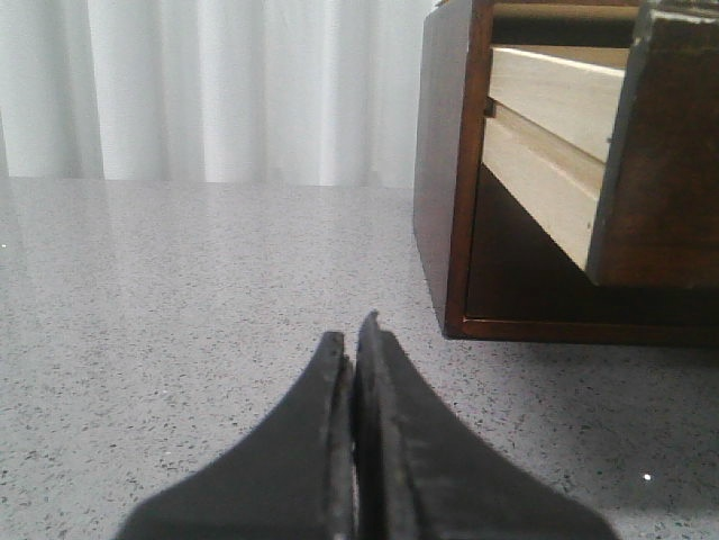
pixel (257,285) camera distance - 0.429 m
estimated 3D distance, pixel (606,462) to pixel (162,465) - 0.195 m
pixel (547,384) distance from pixel (618,351) - 0.069 m
